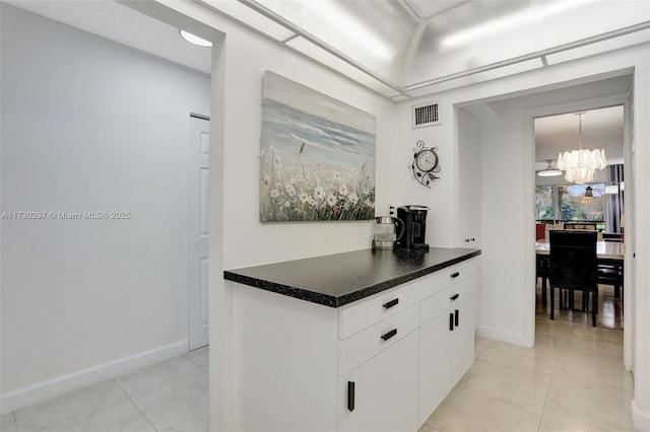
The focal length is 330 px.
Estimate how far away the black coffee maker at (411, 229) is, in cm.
264.5
